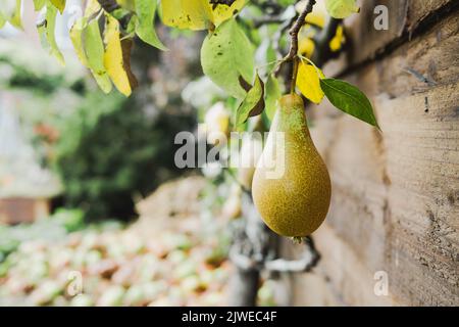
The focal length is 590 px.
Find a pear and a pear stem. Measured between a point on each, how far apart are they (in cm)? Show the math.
Pear: pixel (291, 175), depth ≈ 45.5 cm
Pear stem: pixel (294, 75), depth ≈ 46.2 cm
Offset across the image ≈ 7.8 cm
Depth offset = 46.2 - 45.5 = 0.7 cm
Distance = sqrt(offset across the image^2 + depth offset^2) = sqrt(7.8^2 + 0.7^2) = 7.8 cm
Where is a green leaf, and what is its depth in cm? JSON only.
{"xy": [228, 57], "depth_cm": 47.6}
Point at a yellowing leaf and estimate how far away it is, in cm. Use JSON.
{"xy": [115, 57], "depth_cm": 49.8}
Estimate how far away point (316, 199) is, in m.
0.455
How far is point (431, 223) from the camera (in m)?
0.496
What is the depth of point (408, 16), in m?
0.524
